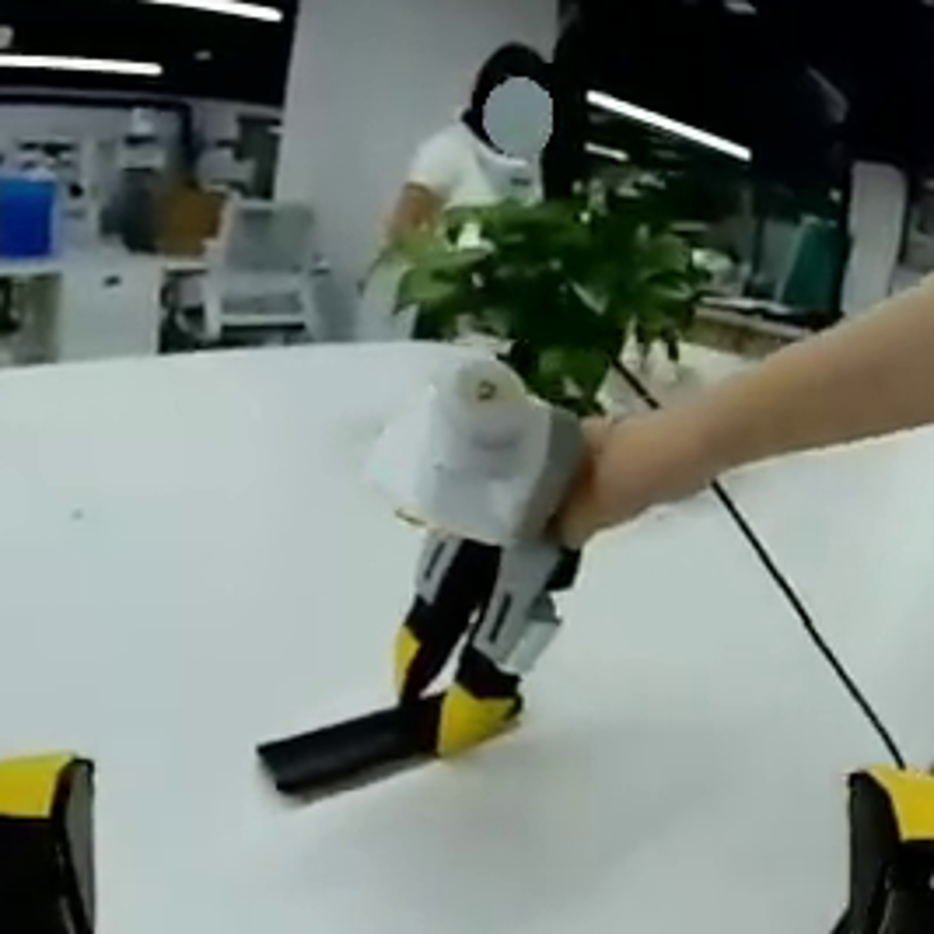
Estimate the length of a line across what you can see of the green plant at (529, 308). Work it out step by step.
Actual size ≈ 31.4 cm
Edges: (431, 327), (699, 278)
Size in the image = sqrt((699 - 431)^2 + (327 - 278)^2) = 272 px
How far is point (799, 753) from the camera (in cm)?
36.9
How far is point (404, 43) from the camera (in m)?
2.835
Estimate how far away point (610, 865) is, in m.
0.289
